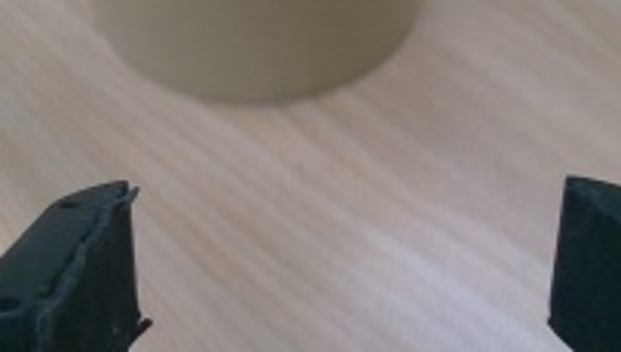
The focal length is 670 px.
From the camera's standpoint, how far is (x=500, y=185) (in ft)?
0.73

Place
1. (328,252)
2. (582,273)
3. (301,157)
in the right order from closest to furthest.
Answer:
(582,273)
(328,252)
(301,157)

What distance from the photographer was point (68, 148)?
23.0 centimetres

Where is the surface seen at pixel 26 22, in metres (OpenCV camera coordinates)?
(-0.116, -0.062, 0.266)

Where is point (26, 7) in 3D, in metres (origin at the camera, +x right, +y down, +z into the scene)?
(-0.118, -0.070, 0.270)

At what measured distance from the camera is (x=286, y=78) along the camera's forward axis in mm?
233

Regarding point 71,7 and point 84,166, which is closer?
point 84,166

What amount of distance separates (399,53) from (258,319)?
119 millimetres

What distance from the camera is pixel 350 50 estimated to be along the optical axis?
0.24 metres

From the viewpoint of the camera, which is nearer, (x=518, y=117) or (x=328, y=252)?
(x=328, y=252)

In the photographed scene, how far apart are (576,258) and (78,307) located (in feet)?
0.22

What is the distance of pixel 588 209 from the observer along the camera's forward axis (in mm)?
92

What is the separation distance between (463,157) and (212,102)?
91 mm

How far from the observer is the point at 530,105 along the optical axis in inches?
9.58

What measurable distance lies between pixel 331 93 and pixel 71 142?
0.311ft

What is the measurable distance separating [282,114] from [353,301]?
75mm

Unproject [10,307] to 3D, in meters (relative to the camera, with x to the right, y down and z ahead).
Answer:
(-0.031, 0.014, 0.067)

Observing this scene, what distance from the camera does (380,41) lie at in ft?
0.81

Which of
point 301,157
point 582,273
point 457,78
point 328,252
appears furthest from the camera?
point 457,78

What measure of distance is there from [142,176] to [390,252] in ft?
0.28

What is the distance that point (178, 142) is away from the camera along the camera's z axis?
0.23 m

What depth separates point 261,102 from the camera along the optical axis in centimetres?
24.1

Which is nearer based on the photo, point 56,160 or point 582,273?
point 582,273
